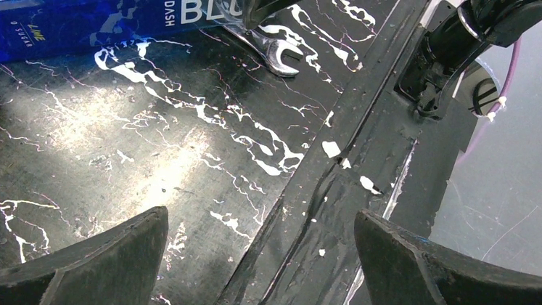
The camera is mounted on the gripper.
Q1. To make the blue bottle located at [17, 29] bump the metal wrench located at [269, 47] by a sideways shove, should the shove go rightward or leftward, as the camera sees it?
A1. rightward

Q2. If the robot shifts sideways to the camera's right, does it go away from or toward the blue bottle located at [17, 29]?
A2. away from

